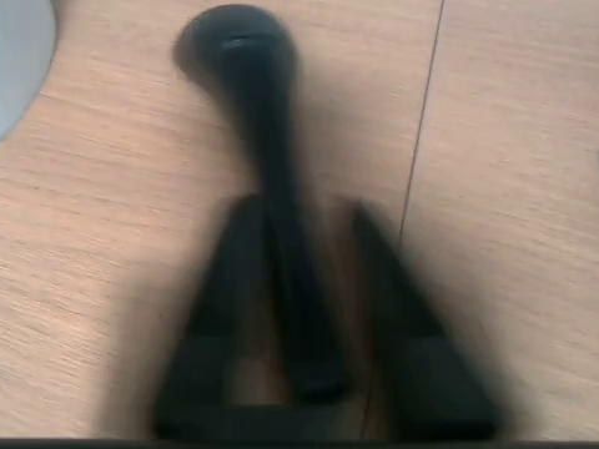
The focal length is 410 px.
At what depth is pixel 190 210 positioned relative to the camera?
14.0 cm

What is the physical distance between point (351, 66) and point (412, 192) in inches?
2.51

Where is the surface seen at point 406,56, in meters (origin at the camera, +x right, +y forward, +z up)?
(0.046, 0.180, 0.073)

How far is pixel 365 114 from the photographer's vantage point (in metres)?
0.164

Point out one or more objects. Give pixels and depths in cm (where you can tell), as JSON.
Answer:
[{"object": "black spoon", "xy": [272, 175], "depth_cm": 13.1}, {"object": "tabletop", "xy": [19, 311]}]

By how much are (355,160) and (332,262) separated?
45mm

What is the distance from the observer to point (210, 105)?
0.524ft

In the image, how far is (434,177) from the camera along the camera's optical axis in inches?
6.02

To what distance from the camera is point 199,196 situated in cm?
14.2

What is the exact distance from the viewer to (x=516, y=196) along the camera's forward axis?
15.1cm

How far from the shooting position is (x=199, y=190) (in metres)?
0.144

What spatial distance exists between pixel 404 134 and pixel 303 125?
0.129ft

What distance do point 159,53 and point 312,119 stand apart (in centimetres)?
7.2

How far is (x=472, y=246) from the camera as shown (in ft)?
0.466

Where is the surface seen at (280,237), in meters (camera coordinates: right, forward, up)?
(-0.006, 0.120, -0.004)
